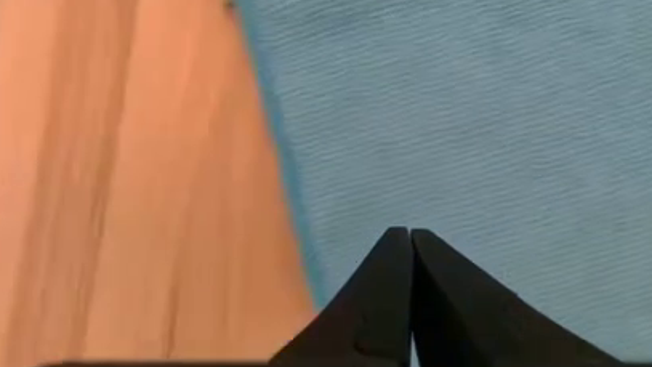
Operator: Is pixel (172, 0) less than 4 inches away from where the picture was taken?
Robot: No.
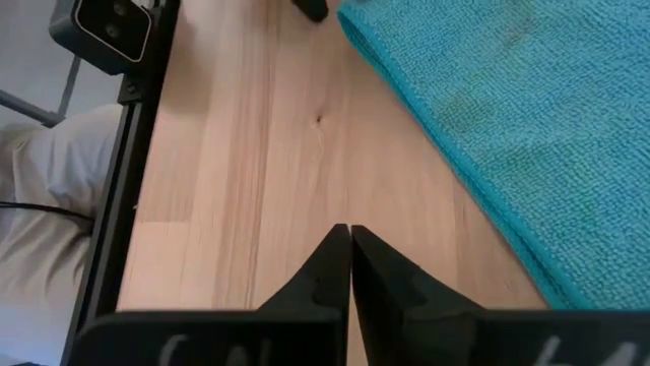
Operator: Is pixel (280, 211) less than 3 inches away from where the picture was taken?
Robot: No.
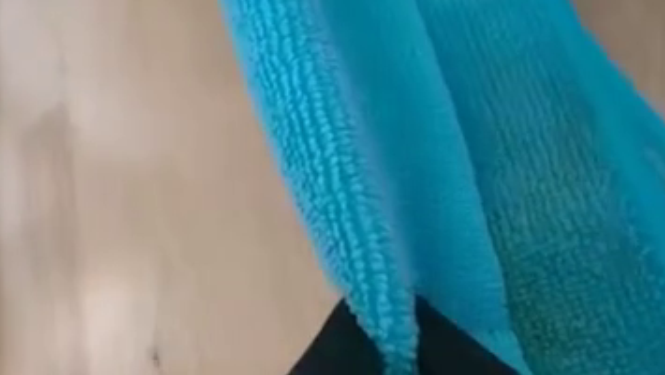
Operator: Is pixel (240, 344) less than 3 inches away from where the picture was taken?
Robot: No.
